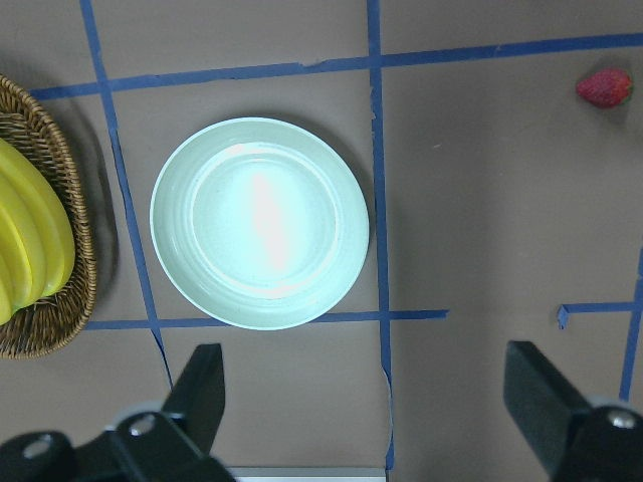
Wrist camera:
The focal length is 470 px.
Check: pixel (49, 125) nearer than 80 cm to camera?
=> Yes.
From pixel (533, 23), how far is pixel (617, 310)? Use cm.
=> Approximately 27.4 cm.
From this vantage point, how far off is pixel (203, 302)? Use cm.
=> Approximately 44.7 cm.
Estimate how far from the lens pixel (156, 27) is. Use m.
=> Approximately 0.394 m.
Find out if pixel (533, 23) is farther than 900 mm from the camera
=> No.
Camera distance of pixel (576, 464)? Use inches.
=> Approximately 3.1 in.
